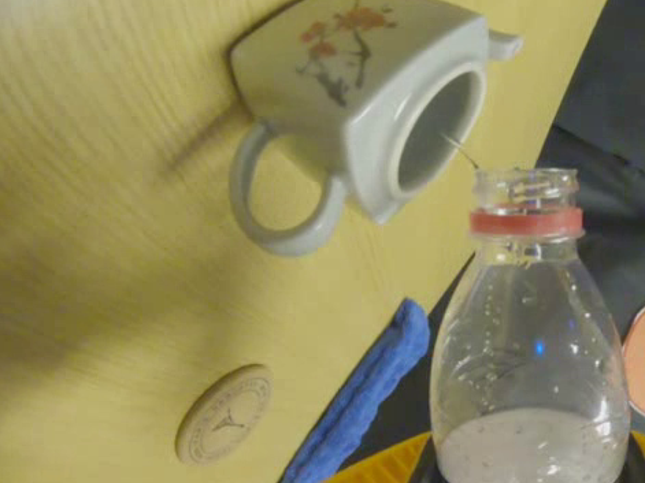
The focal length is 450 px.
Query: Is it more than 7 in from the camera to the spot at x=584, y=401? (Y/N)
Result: N
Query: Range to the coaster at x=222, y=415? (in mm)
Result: Approximately 370 mm.
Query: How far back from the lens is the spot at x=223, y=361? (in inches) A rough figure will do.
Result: 13 in.
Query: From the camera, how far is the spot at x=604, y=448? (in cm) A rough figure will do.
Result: It's roughly 9 cm from the lens.
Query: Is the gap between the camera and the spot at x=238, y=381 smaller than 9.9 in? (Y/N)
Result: N
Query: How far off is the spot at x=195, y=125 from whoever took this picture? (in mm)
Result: Close to 196 mm.
